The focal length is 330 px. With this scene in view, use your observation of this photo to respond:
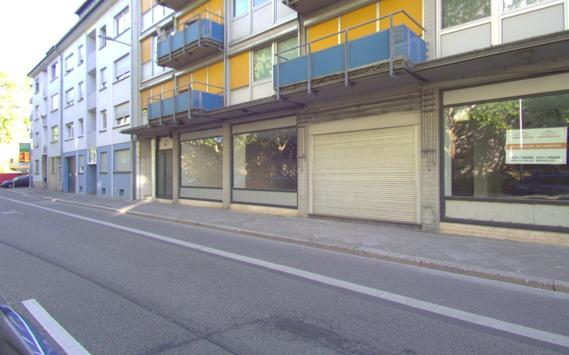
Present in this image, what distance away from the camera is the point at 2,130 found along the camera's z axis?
73.9 metres

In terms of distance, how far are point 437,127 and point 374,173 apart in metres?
2.01

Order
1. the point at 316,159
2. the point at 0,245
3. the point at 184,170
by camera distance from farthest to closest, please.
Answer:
the point at 184,170 → the point at 316,159 → the point at 0,245

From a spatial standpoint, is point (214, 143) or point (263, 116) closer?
point (263, 116)

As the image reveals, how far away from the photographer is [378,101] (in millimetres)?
8777

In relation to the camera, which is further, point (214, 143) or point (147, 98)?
point (147, 98)

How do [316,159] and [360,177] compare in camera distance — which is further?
[316,159]

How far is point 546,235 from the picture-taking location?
642cm

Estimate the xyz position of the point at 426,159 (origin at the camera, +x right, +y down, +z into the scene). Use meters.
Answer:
(3.43, -0.43, 7.89)

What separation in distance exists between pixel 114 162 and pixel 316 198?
16.1 meters

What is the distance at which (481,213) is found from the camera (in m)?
7.20

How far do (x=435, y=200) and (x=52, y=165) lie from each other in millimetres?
35432

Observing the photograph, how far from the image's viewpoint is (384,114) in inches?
342

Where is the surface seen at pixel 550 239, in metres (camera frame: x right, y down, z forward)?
(5.19, 1.18, 6.36)

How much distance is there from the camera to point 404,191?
836 centimetres

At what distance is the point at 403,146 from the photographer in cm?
838

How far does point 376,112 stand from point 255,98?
5.05 m

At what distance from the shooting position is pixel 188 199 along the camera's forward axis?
49.8 feet

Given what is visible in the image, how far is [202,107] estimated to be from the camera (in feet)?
40.9

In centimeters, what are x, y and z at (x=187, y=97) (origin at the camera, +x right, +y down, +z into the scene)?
(-370, -296, 1256)

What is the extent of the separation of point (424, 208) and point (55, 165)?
33828mm

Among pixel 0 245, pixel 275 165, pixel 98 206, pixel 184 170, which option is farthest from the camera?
pixel 275 165

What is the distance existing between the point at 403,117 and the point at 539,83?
2.80 meters
